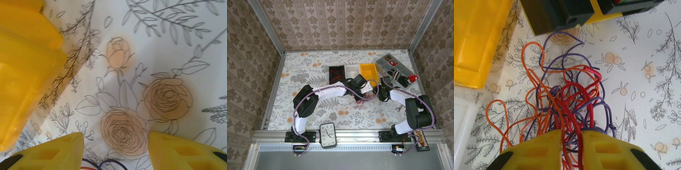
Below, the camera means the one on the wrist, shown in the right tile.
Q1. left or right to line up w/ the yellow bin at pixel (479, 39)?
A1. left

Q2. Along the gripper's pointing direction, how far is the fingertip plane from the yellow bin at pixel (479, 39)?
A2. 6.6 centimetres

